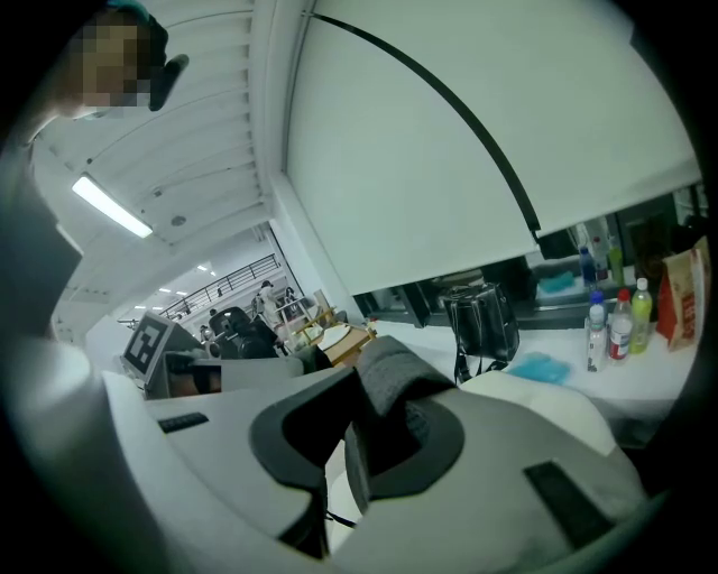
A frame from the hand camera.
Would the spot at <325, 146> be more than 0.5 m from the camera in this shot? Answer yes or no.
Yes

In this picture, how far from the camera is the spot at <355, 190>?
About 0.95 m

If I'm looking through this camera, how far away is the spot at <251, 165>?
About 1.76 m

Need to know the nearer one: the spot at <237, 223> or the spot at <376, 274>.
The spot at <376, 274>

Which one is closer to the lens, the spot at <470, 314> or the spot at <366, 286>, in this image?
The spot at <470, 314>

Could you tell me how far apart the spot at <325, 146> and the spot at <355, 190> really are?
About 0.42 m

